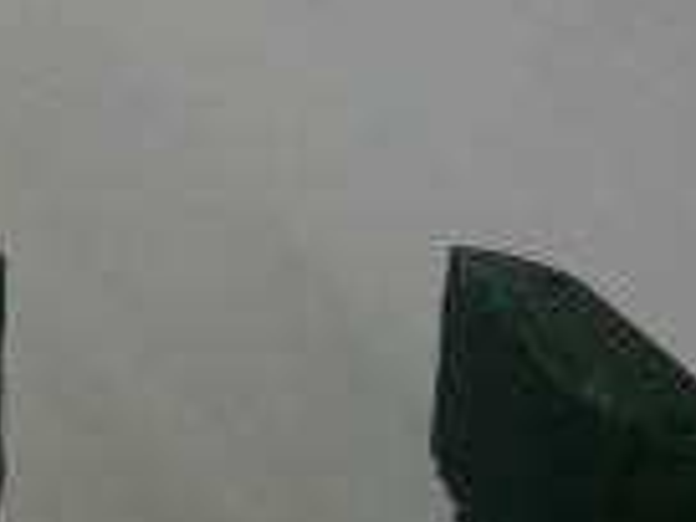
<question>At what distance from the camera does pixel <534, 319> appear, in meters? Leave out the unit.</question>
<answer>0.092</answer>
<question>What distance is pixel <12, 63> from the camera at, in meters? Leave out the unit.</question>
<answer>0.197</answer>
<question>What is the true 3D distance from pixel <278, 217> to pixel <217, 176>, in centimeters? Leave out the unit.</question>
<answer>1.3</answer>
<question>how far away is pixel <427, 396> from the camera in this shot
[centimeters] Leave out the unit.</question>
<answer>18.7</answer>
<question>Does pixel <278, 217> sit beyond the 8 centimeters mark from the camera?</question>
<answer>Yes.</answer>
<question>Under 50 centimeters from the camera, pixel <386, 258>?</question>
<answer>Yes.</answer>
